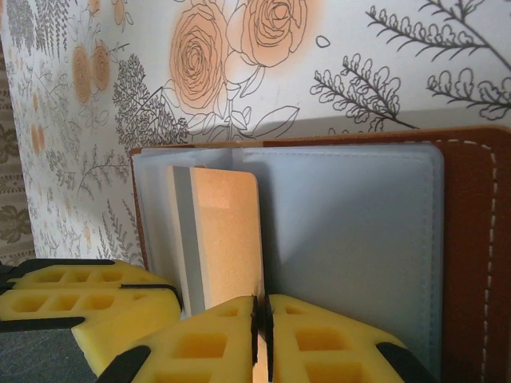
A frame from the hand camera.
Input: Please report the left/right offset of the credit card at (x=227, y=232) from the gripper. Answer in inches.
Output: From here, 0.4 in to the left.
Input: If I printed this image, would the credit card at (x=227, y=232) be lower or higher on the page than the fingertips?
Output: In the image, the credit card at (x=227, y=232) appears higher than the fingertips.
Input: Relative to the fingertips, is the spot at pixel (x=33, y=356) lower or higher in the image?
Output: The spot at pixel (x=33, y=356) is lower in the image.
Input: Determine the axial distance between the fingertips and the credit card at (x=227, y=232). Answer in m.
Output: Approximately 0.014 m.
